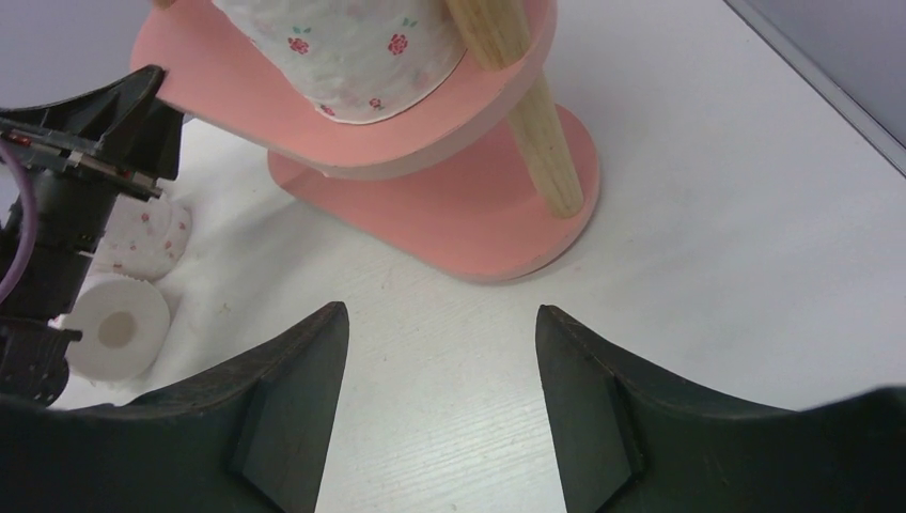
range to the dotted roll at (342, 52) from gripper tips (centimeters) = 12.7
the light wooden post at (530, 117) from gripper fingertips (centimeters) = 15.7
